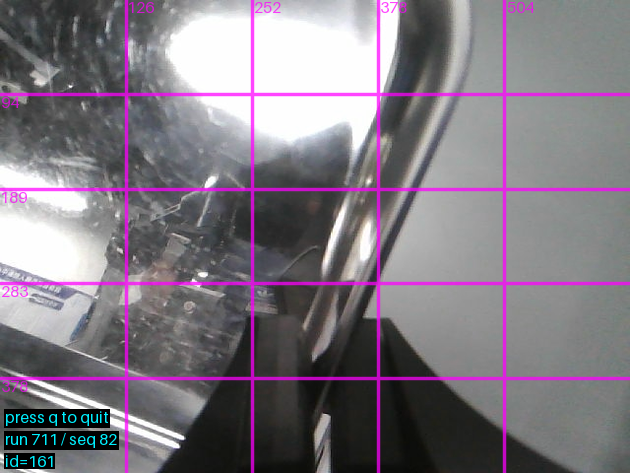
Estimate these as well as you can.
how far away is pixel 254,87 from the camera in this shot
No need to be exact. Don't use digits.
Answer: sixteen centimetres
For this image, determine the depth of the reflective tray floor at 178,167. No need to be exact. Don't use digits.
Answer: seventeen centimetres
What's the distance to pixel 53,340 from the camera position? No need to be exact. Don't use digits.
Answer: eighteen centimetres
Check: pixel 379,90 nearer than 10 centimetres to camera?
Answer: no
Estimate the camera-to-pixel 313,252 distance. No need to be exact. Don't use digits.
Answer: seventeen centimetres
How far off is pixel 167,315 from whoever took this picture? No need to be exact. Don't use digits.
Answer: eighteen centimetres
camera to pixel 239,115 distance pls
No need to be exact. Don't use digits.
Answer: sixteen centimetres
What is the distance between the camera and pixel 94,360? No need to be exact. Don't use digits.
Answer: nineteen centimetres
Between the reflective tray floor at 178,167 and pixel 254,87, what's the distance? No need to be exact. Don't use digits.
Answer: four centimetres
